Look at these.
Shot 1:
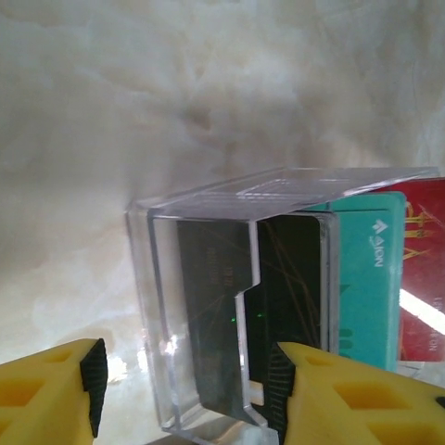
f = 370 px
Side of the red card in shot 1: right.
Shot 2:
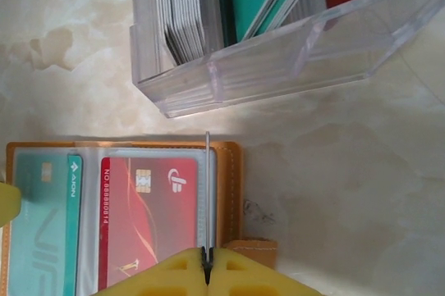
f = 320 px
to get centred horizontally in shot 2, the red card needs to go right.
